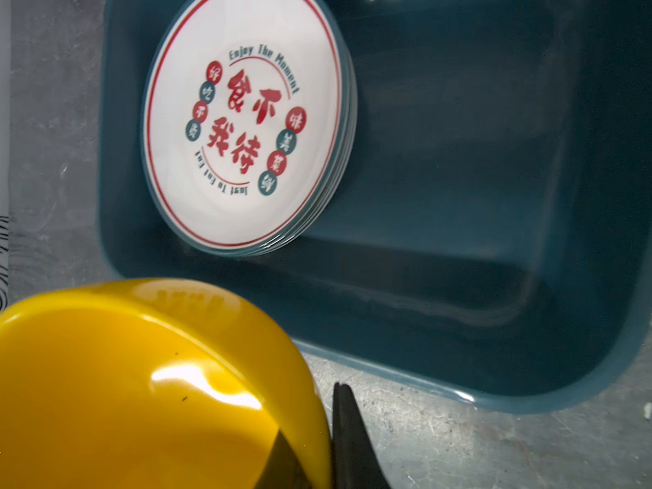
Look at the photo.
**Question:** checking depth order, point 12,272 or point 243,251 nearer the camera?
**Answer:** point 243,251

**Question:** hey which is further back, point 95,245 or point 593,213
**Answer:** point 95,245

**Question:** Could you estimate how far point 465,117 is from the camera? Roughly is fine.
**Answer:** 19 cm

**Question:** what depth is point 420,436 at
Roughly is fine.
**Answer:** 21 cm

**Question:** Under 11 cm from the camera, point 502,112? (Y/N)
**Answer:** N

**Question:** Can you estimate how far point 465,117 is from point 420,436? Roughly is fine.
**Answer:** 22 cm

